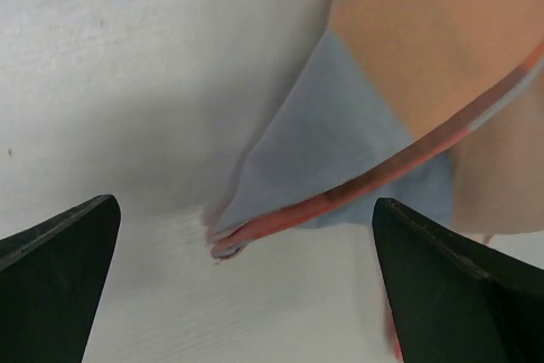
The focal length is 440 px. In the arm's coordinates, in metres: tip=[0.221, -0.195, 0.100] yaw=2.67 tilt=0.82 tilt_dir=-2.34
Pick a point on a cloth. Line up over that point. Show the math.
Cloth: at (446, 82)
Spot straight below the gripper: (206, 174)
Offset right in the picture ≈ 0.086 m
Offset up in the picture ≈ 0.044 m
Picture right, in the arm's axes = (cos(yaw), sin(yaw)) = (cos(2.67), sin(2.67)) = (-0.891, 0.454)
Picture up, in the arm's axes = (-sin(yaw), cos(yaw)) = (-0.454, -0.891)
Move = offset right × picture right + offset up × picture up = 0.086 × (-0.891, 0.454) + 0.044 × (-0.454, -0.891) = (-0.097, 0.000) m
New position = tip + move = (0.221, -0.195) + (-0.097, 0.000) = (0.124, -0.195) m
Distance to move = √((-0.097)² + 0.000²) = 0.097 m
Lined up already (within 0.02 m)? 0.097 ≥ 0.02, so no
